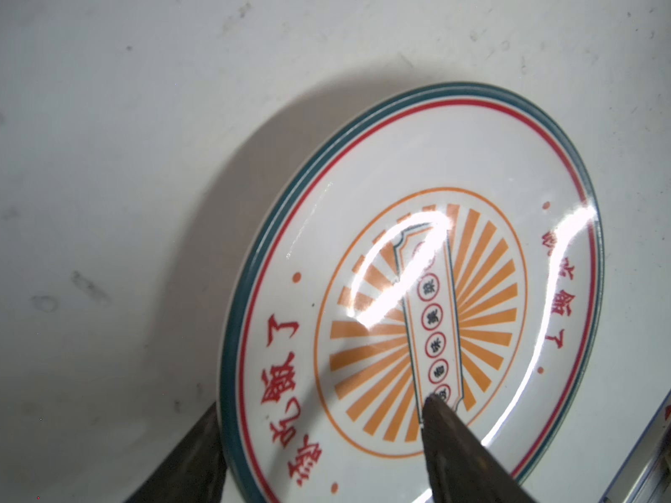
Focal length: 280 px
I want to know how far the spot at column 598, row 219 is from the spot at column 599, row 150. Measure in centimetres. Leave out the unit.
Answer: 3.9
What distance separates the spot at column 518, row 113 from the camera (centimetres)? Leave out the unit.
Answer: 10.9
Range to the spot at column 643, row 457 (centimetres)? Leave out the unit.
Answer: 25.0
Could you check if the spot at column 12, row 488 is closer to the camera than 4 cm?
Answer: No.
Give me the range from the camera to the spot at column 141, row 137. Measure in centimetres. Leave out the unit.
Answer: 7.6
Quick one: depth of the spot at column 398, row 467 (centimetres)? Leave out the unit.
Answer: 12.3
what depth is the spot at column 598, row 219 at
Measure in centimetres. Leave out the unit.
Answer: 14.6
the depth at the spot at column 599, row 150 (centimetres)? Leave out the unit.
Answer: 15.7
